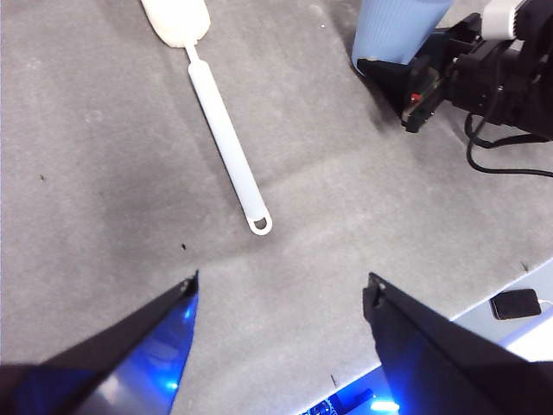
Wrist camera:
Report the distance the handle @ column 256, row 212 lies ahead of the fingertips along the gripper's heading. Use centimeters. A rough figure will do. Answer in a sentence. For the fingertips to be even with the handle @ column 256, row 212, the arm must advance 20cm.
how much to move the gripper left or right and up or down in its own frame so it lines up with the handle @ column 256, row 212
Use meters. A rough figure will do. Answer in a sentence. To line the gripper up with the handle @ column 256, row 212 in its own frame, it should move 0.02m to the left and 0.05m down.
